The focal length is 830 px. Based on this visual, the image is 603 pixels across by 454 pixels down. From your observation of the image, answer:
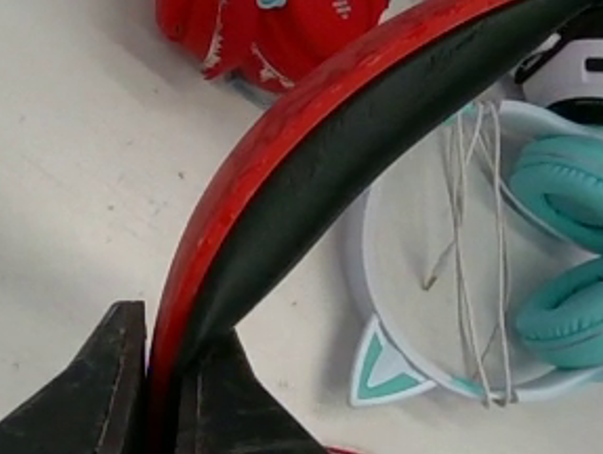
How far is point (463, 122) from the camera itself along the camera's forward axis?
1.618ft

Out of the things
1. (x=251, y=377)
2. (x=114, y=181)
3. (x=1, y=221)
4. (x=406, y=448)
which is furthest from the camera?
(x=406, y=448)

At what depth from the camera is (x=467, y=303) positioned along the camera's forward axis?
0.51m

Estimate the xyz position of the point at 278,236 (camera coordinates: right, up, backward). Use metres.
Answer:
(-0.003, -0.001, -0.117)

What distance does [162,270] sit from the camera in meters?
0.43

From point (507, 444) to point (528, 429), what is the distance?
18 mm

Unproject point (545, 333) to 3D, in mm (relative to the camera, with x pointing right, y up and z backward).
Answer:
(137, -61, -487)

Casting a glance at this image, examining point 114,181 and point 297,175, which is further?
point 114,181

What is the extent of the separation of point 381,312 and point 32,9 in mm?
245

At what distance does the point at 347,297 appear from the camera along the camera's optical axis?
479 millimetres

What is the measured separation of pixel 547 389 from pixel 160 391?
1.322 feet

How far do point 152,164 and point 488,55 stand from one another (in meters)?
0.33

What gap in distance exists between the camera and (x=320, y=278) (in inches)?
18.60

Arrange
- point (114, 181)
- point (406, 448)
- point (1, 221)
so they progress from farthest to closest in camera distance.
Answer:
point (406, 448) > point (114, 181) > point (1, 221)

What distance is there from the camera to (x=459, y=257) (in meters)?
0.52

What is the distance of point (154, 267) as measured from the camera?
428 millimetres

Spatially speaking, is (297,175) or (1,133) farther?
(1,133)

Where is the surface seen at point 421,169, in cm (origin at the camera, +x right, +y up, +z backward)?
(7.2, 3.5, -51.6)

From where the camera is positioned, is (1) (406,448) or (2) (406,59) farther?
(1) (406,448)

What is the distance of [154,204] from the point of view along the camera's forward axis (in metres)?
0.43

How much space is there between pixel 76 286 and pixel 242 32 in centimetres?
15.1

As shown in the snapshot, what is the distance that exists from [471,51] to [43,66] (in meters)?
0.34

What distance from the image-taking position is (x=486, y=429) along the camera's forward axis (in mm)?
509
